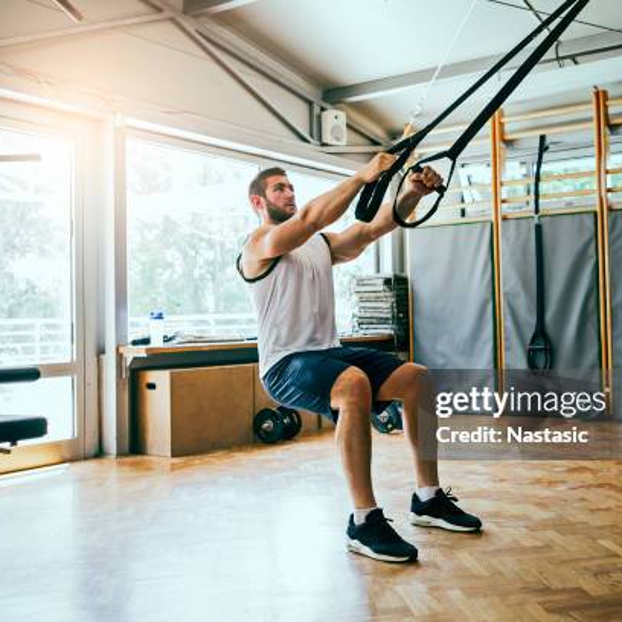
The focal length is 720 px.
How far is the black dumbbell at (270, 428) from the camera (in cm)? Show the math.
Edges: (268, 407), (268, 444)
Physical size ≈ 25.7 cm
Size in the image = 444 − 407 = 37 px
Distance = focal length × physical size ÷ size in the image = 720 × 25.7 ÷ 37 = 500.1 cm
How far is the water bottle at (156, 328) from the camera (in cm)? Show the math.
Edges: (156, 310), (157, 346)
Physical size ≈ 23.5 cm
Size in the image = √((157 − 156)² + (346 − 310)²) = 36 px
Distance = focal length × physical size ÷ size in the image = 720 × 23.5 ÷ 36 = 470.0 cm
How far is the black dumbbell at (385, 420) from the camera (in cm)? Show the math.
Edges: (387, 402), (387, 434)
Physical size ≈ 23.9 cm
Size in the image = 434 − 402 = 32 px
Distance = focal length × physical size ÷ size in the image = 720 × 23.9 ÷ 32 = 537.8 cm
